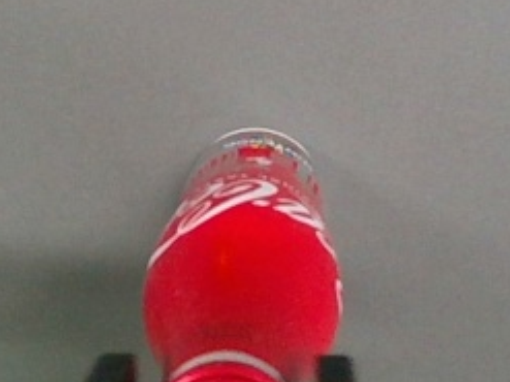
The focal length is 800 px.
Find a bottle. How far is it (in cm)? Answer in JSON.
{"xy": [242, 283], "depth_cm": 16.8}
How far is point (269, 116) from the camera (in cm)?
30.8
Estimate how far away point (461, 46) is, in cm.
30.4
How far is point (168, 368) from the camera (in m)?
0.157
